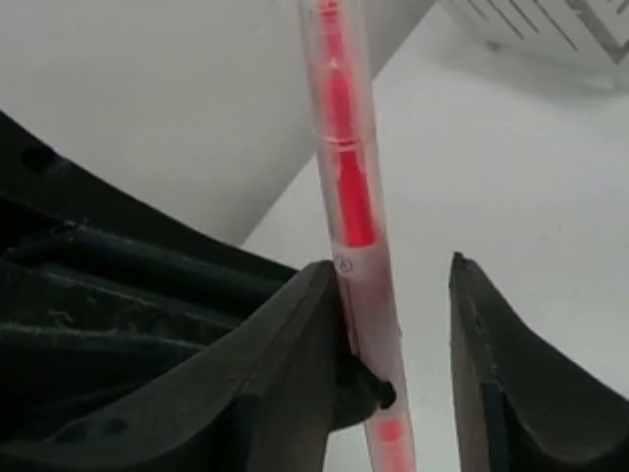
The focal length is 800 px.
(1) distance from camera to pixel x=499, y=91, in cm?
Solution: 60.8 cm
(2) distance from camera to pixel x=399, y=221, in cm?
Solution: 61.9 cm
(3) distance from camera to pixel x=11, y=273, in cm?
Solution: 15.3 cm
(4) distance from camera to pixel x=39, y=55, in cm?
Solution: 70.4 cm
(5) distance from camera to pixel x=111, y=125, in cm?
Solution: 74.6 cm
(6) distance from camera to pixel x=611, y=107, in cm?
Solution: 50.6 cm
